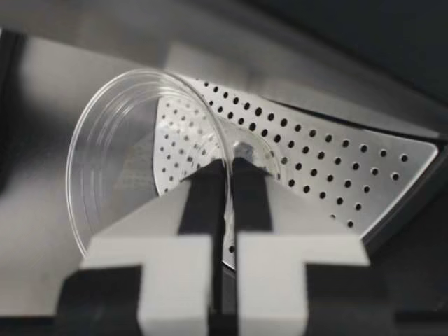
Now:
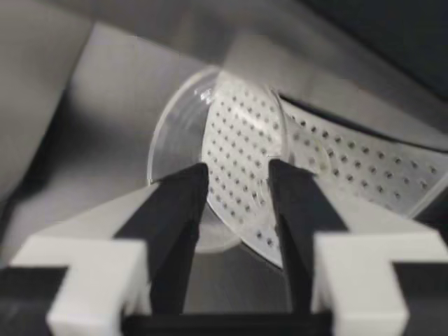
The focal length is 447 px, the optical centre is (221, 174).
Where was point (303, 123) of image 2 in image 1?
[258, 110]
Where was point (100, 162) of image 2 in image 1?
[56, 163]
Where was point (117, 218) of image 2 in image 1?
on the gripper
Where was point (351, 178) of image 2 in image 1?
[313, 171]
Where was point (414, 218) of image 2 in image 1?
[386, 214]
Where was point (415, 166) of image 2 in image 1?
[383, 155]
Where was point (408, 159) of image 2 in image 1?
[375, 146]
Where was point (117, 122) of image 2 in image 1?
[71, 118]
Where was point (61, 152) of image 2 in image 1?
[17, 153]
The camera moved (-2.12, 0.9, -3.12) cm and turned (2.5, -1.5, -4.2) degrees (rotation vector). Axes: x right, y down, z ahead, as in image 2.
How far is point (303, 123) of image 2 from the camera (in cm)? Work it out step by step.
Same point in image 1: (258, 110)
Lens distortion: small
Corrected for the turn = (258, 110) rotated by (-2.5, 1.5, 4.2) degrees = (273, 133)
Shift in x = 273 - 303 = -30 px
Pixels from centre = 273 - 221 = 52 px
Depth = (focal length × move right - pixels from centre × move ahead) / shift = (447 × (-2.12) - 52 × (-3.12)) / (-30) = (-947.64 - (-162.24)) / (-30) = -785.4 / (-30) = 26.2 cm
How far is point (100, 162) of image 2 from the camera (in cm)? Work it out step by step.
Same point in image 1: (56, 163)
Lens distortion: small
Corrected for the turn = (56, 163) rotated by (-2.5, 1.5, 4.2) degrees = (70, 171)
Shift in x = 70 - 100 = -30 px
Pixels from centre = 70 - 221 = -151 px
Depth = (focal length × move right - pixels from centre × move ahead) / shift = (447 × (-2.12) - (-151) × (-3.12)) / (-30) = (-947.64 - 471.12) / (-30) = -1418.76 / (-30) = 47.3 cm
